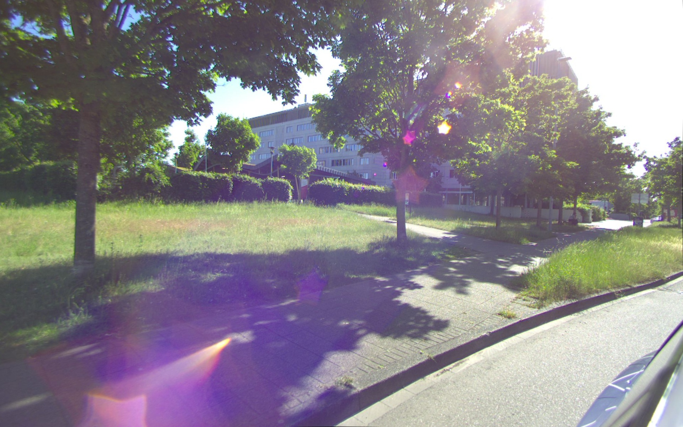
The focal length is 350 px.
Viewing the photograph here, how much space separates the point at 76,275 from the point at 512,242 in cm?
1388

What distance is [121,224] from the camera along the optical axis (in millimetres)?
11808

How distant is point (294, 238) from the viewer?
37.1 feet

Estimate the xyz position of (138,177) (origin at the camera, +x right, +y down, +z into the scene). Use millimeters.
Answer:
(-11342, -1764, 20193)

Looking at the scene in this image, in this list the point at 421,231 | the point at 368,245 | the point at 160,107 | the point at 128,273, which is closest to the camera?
the point at 160,107

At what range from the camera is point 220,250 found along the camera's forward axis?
8.38 meters

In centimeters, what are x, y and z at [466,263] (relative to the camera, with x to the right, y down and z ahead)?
(309, 122, 839)

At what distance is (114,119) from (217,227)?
280 inches

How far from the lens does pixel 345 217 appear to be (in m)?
19.2

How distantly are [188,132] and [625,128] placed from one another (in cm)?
3527

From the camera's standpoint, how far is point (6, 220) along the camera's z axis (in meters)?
10.2

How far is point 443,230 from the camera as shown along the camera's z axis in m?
17.2

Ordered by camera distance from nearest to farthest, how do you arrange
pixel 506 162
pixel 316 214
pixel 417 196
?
pixel 506 162
pixel 316 214
pixel 417 196

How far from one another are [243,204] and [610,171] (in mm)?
26049

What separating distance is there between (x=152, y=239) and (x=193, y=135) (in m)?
24.0

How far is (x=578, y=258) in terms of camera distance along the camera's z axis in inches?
313

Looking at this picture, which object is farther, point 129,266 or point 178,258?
point 178,258

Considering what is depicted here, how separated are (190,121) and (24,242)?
14.0ft

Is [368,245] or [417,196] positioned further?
[417,196]

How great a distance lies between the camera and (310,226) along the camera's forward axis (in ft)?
48.6

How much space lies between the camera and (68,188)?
56.7 ft

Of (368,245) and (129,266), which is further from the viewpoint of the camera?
(368,245)

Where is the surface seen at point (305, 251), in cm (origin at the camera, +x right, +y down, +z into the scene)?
(-77, 99, 870)
